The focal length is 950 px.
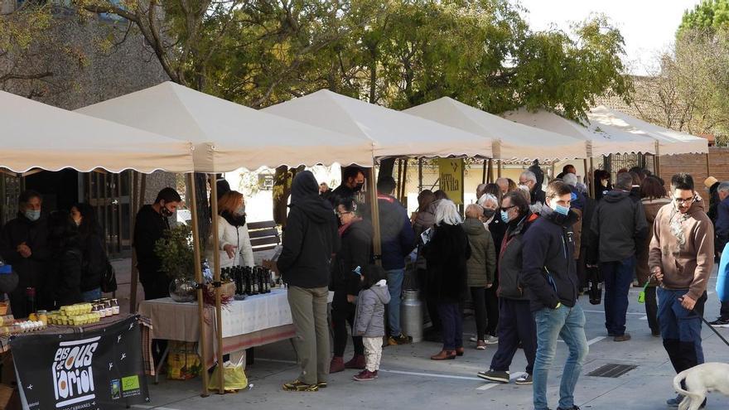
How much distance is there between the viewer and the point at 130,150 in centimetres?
726

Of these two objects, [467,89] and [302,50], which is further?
[467,89]

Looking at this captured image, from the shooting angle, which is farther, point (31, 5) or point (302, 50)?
point (302, 50)

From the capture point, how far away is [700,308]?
7281mm

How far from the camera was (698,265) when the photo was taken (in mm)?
7082

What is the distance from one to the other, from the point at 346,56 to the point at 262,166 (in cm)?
995

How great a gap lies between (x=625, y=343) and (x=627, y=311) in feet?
7.48

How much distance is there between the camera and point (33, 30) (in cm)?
1130

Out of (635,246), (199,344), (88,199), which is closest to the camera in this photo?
(199,344)

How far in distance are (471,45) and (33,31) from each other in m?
8.50

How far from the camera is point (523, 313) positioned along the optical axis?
8219 mm

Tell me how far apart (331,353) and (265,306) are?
4.75 ft

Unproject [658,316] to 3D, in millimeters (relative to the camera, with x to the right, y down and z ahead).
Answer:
(2325, 883, 7465)

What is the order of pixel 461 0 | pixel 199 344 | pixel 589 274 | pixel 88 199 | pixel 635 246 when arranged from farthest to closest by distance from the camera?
pixel 461 0, pixel 88 199, pixel 589 274, pixel 635 246, pixel 199 344

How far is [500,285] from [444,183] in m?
6.79

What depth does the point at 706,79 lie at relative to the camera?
116ft

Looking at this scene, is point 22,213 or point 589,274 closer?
point 22,213

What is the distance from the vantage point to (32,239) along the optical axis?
337 inches

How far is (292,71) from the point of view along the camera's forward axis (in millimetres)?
15688

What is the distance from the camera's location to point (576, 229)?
13.0 metres

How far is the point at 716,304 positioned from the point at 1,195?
10315 millimetres

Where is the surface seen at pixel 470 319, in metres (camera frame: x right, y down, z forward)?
(1.33, 1.43, 11.82)

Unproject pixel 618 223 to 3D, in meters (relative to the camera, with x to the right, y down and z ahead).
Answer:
(2.79, 0.20, 10.39)
